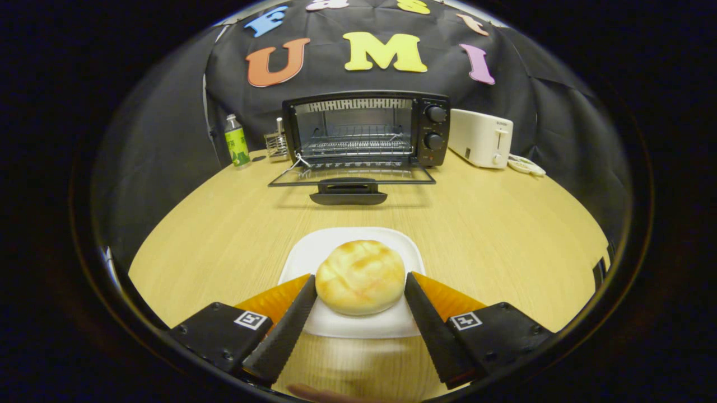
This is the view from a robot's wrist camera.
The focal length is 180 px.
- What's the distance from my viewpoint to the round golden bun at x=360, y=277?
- The camera sees the round golden bun at x=360, y=277 at a depth of 11.8 centimetres.
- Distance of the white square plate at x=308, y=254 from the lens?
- The white square plate at x=308, y=254 lies at roughly 18.4 centimetres from the camera.
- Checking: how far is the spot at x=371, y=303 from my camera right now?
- The camera depth at the spot at x=371, y=303 is 10.8 centimetres.
